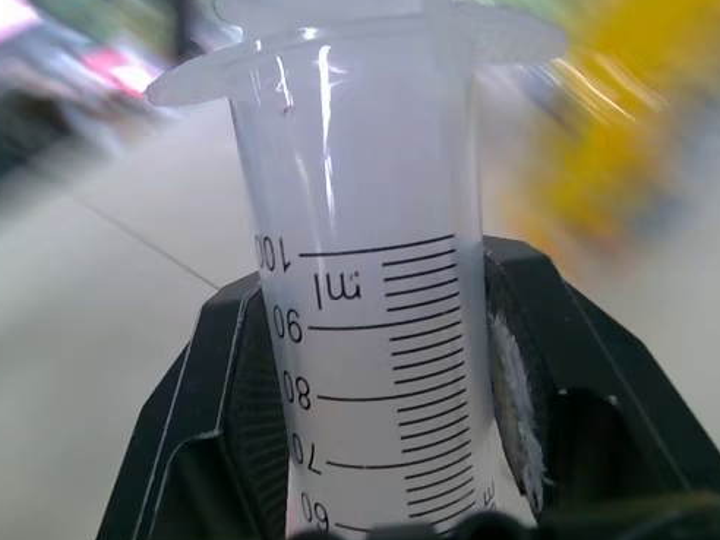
Estimate depth: the point at (233, 455).
A) 11.6 centimeters
B) 21.7 centimeters
C) 6.2 centimeters
C
What depth would a depth sensor at the camera report for the point at (306, 171)?
A) 4.7 centimeters
B) 7.6 centimeters
C) 20.1 centimeters
D) 12.4 centimeters
B
Tell me the distance from the camera to the point at (278, 250).
A) 14.2 centimeters
B) 2.6 centimeters
C) 8.0 centimeters
D) 4.5 centimeters
C
distance camera the point at (284, 463)
A) 12.6 centimeters
B) 5.8 centimeters
C) 8.5 centimeters
C
Distance, the point at (278, 250) to the point at (248, 521)?
A) 1.1 centimeters
B) 0.6 centimeters
C) 3.5 centimeters
D) 2.0 centimeters
C
How far is it from the point at (457, 79) over to the point at (306, 171)?
A) 1.2 centimeters
B) 2.4 centimeters
B
